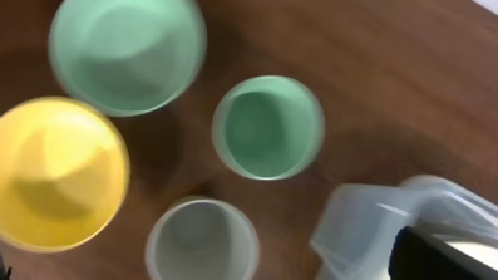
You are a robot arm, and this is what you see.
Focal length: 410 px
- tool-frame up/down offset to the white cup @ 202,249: Down by 209 millimetres.
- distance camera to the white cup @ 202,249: 375 millimetres.
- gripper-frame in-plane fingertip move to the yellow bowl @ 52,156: Left by 134 millimetres, then down by 126 millimetres.
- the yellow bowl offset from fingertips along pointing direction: 235 millimetres.
